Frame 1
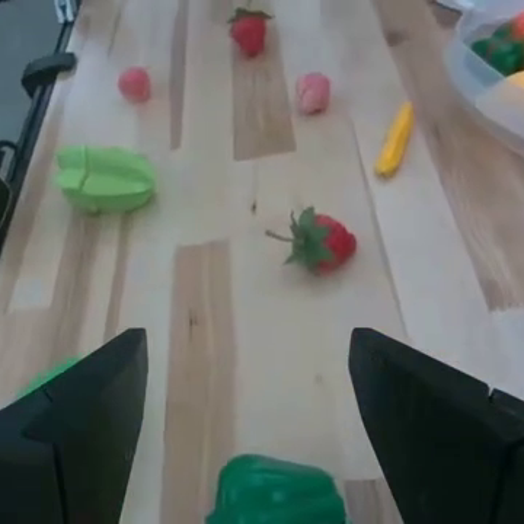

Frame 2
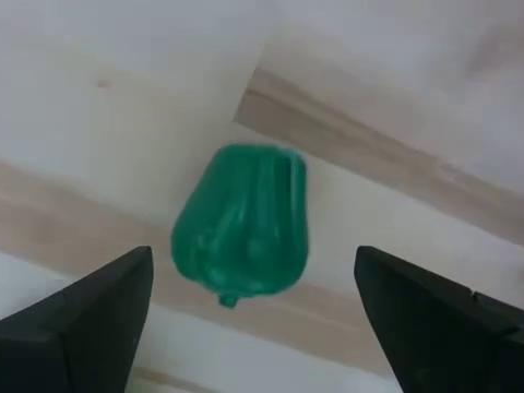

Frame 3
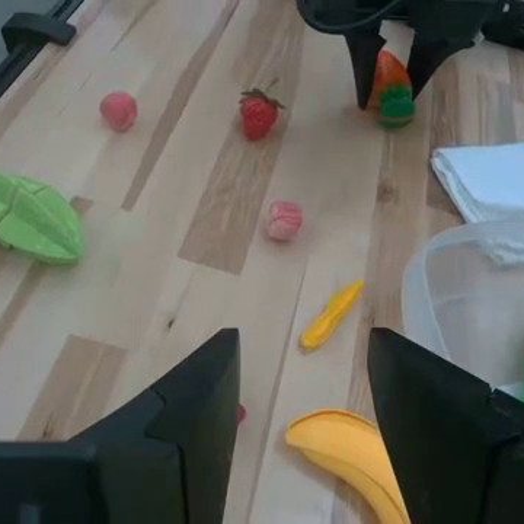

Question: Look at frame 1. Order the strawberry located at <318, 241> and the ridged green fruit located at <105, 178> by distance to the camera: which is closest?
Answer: The strawberry

